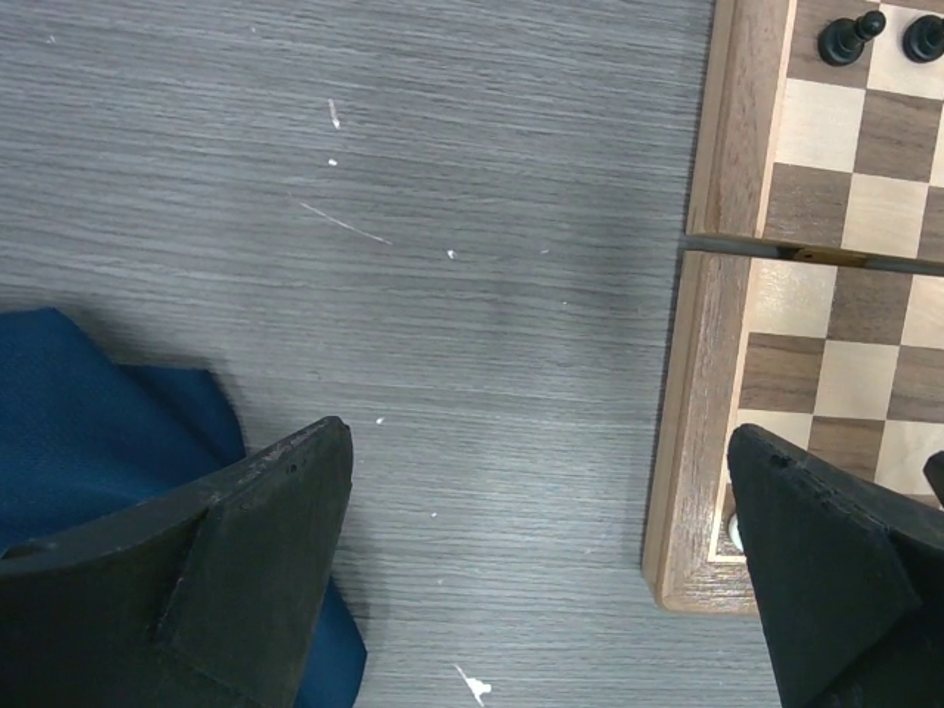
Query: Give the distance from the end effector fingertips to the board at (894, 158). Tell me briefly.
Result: About 180 mm.
